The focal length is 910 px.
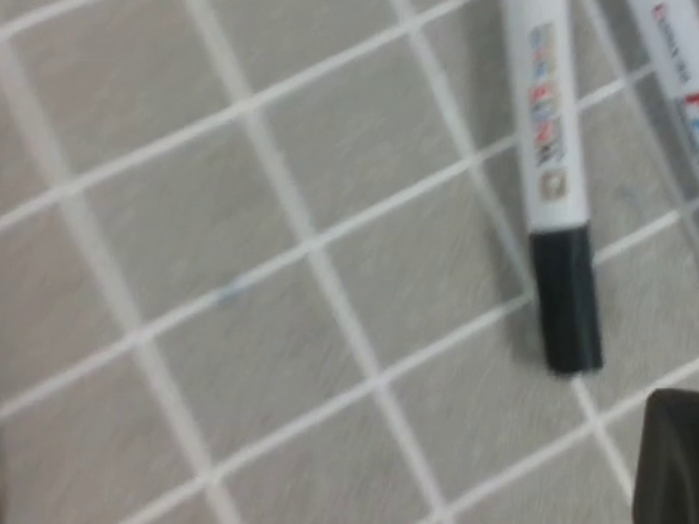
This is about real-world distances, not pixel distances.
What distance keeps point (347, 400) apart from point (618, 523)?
8.1 centimetres

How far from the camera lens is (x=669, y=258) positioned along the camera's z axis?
24.9cm

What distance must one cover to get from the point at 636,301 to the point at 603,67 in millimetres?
64

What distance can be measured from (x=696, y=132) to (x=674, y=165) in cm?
1.1

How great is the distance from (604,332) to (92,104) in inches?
5.71

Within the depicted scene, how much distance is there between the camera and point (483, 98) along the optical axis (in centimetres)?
24.3

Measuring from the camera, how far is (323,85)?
0.237m

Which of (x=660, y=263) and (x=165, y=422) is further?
(x=660, y=263)

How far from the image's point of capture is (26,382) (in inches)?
8.78

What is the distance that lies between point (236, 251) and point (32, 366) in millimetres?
56

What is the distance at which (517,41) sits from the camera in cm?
23.5

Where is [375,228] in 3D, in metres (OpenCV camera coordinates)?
(0.007, -0.009, 0.238)

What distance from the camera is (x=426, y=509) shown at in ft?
0.778

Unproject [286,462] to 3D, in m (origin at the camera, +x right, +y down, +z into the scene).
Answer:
(-0.016, 0.051, 0.232)

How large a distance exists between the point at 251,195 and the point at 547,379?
0.092 m

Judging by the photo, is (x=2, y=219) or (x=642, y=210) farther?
(x=642, y=210)

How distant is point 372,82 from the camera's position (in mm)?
239

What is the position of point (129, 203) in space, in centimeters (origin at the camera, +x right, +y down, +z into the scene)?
(-5.5, -1.5, 22.8)

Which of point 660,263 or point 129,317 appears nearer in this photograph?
point 129,317

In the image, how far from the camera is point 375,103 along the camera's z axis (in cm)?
23.9

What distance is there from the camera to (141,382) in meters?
0.227
